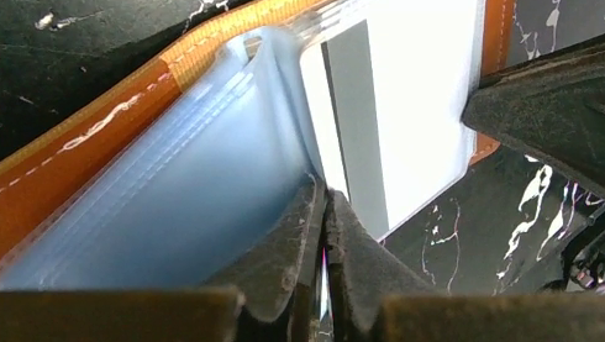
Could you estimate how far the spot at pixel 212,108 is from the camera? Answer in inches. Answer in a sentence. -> In camera coordinates, the spot at pixel 212,108 has a depth of 4.3 inches.
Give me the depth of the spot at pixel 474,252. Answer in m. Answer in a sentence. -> From the viewpoint of this photo, the spot at pixel 474,252 is 0.255 metres away.
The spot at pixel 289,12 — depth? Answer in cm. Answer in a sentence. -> The spot at pixel 289,12 sits 11.5 centimetres from the camera.
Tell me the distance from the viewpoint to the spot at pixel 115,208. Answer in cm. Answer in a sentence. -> The z-distance from the camera to the spot at pixel 115,208 is 10.7 centimetres.
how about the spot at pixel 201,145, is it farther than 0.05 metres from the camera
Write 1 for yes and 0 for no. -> 1
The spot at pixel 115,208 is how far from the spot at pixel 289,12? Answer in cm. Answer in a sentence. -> Measured in 3D, the distance from the spot at pixel 289,12 to the spot at pixel 115,208 is 5.4 centimetres.
